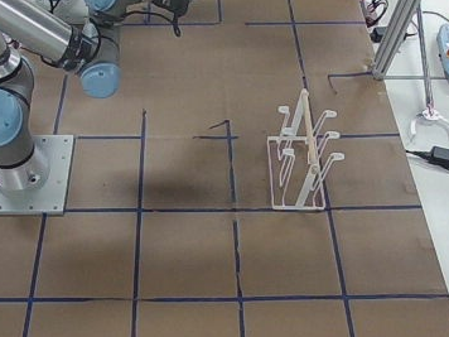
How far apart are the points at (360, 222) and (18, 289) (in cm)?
83.5
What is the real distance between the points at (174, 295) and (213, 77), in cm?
71.3
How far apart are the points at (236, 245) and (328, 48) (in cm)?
77.3
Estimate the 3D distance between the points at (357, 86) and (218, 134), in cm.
45.7
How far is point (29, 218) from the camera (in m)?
1.168
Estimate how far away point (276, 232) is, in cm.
114.3
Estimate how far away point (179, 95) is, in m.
1.372
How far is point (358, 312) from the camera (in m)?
1.038
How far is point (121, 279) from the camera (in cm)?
108.4
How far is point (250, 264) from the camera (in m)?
1.098
